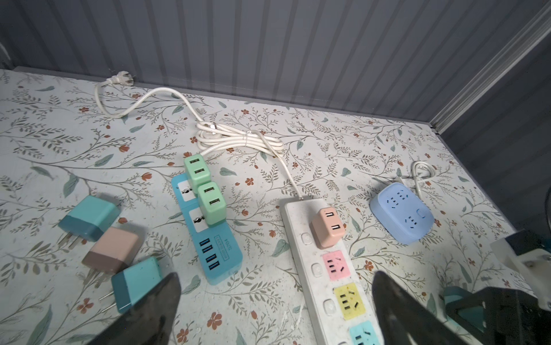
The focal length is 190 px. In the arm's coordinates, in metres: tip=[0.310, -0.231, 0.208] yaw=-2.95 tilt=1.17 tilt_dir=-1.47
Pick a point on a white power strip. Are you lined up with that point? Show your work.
White power strip: at (298, 219)
Spot straight below the gripper: (240, 322)
Offset right in the picture ≈ 0.074 m
Offset up in the picture ≈ 0.121 m
Picture right, in the arm's axes = (cos(yaw), sin(yaw)) = (cos(-2.95), sin(-2.95)) = (-0.982, -0.190)
Picture up, in the arm's axes = (-sin(yaw), cos(yaw)) = (0.190, -0.982)
Move = offset right × picture right + offset up × picture up = 0.074 × (-0.982, -0.190) + 0.121 × (0.190, -0.982) = (-0.050, -0.133) m
New position = tip + move = (0.310, -0.231) + (-0.050, -0.133) = (0.260, -0.364) m
Distance to move = √((-0.050)² + (-0.133)²) = 0.142 m
Lined up (within 0.02 m)? 0.142 ≥ 0.02, so no
